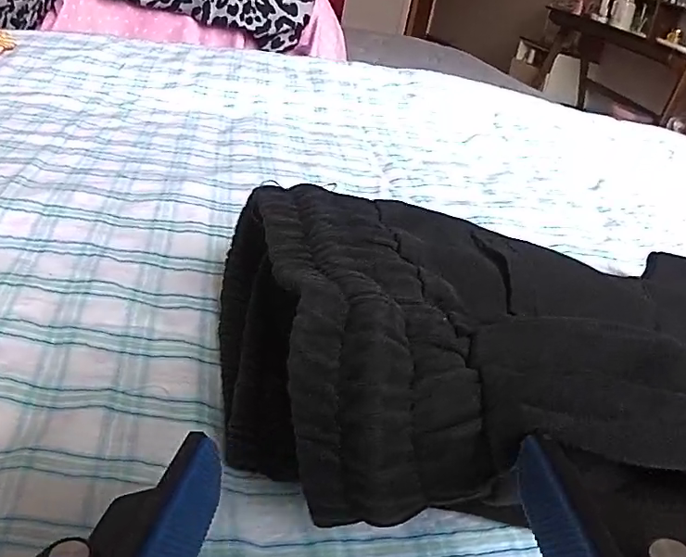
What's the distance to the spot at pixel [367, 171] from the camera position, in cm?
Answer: roughly 47.7 centimeters
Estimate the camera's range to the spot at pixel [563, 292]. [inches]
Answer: roughly 9.9 inches
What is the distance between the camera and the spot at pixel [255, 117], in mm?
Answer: roughly 546 millimeters
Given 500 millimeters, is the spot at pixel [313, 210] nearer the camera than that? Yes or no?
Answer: yes
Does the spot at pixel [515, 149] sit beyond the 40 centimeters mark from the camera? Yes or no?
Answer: yes
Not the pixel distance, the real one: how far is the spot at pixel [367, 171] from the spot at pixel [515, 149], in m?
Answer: roughly 0.249 meters
